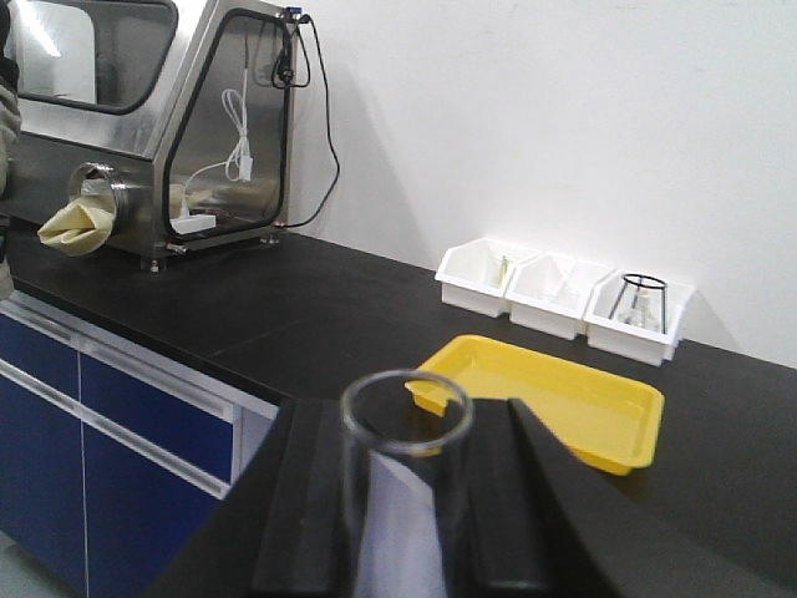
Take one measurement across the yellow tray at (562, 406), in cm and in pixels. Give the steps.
True size ≈ 33.0 cm
Opposite edges: (426, 361), (656, 438)
Apparent size = √((656 − 426)² + (438 − 361)²) = 243 px
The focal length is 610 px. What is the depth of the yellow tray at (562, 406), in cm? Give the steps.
Depth = focal length × true size / apparent size = 610 × 33.0 / 243 = 82.8 cm
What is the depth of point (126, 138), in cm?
122.4
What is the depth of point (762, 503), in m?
0.726
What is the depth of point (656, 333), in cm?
108.3
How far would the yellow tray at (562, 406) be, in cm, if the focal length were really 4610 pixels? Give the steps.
Depth = focal length × true size / apparent size = 4610 × 33.0 / 243 = 626.0 cm
